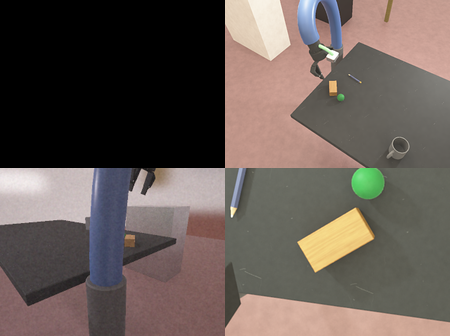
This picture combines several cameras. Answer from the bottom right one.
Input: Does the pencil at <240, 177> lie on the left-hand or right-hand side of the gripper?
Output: Left.
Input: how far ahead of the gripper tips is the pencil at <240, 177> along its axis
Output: Roughly 23.3 cm.
